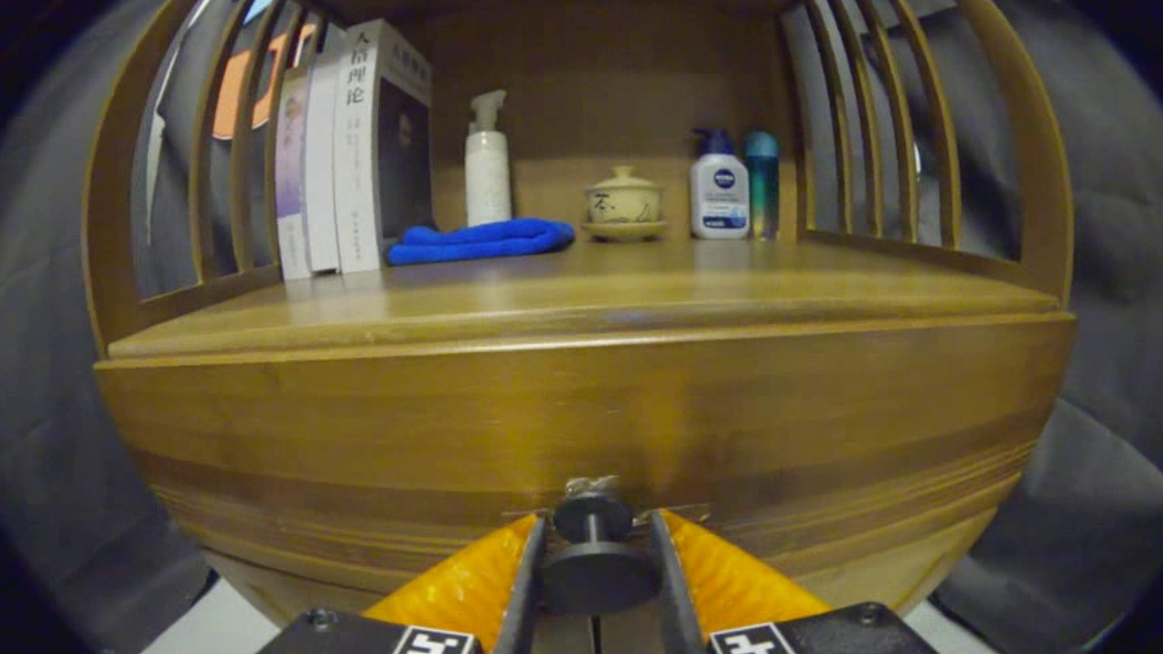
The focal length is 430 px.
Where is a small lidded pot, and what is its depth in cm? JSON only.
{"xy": [625, 202], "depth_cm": 36.6}
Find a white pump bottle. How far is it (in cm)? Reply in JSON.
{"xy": [488, 161], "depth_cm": 37.5}
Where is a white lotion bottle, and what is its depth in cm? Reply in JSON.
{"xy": [720, 188], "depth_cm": 39.8}
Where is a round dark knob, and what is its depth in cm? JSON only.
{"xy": [596, 555], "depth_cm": 10.6}
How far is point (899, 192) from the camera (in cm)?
27.3
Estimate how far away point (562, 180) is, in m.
0.43
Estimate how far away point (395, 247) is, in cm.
30.6
